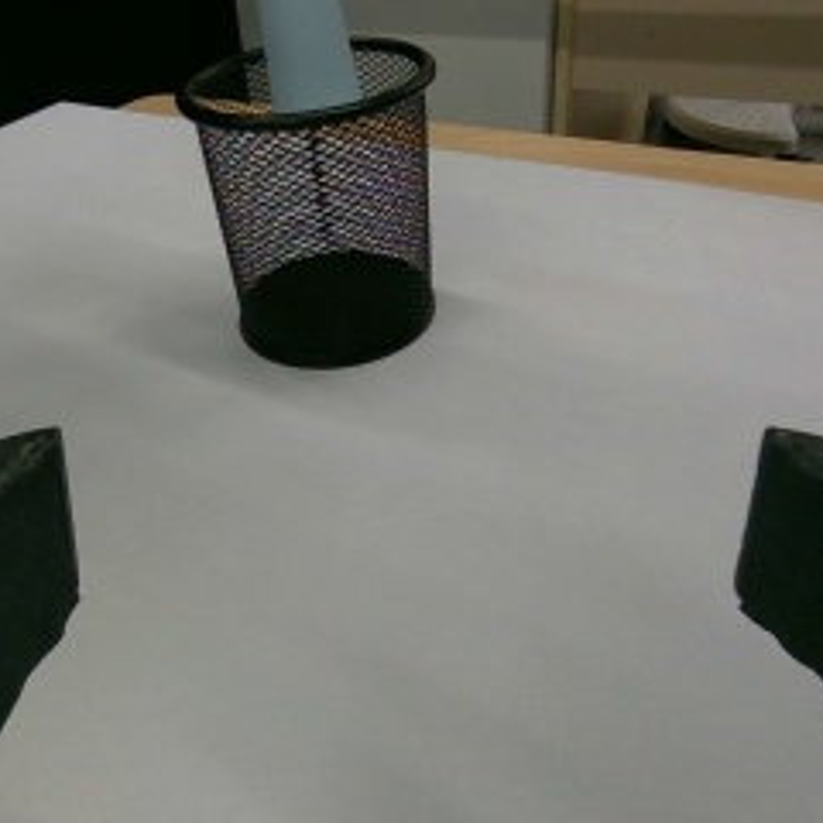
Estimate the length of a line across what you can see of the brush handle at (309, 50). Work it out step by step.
True size ≈ 3.1 cm
Opposite edges: (264, 59), (349, 44)
Size in pixels = √((349 - 264)² + (59 - 44)²) = 86 px
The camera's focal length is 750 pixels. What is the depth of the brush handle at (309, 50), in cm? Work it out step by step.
Distance from the camera = focal length × true size / size in pixels = 750 × 3.1 / 86 = 27.0 cm
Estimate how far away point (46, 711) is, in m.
0.187
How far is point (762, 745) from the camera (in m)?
0.160
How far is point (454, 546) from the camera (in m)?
0.213
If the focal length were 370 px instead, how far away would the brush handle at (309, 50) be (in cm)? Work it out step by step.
Distance from the camera = focal length × true size / size in pixels = 370 × 3.1 / 86 = 13.3 cm
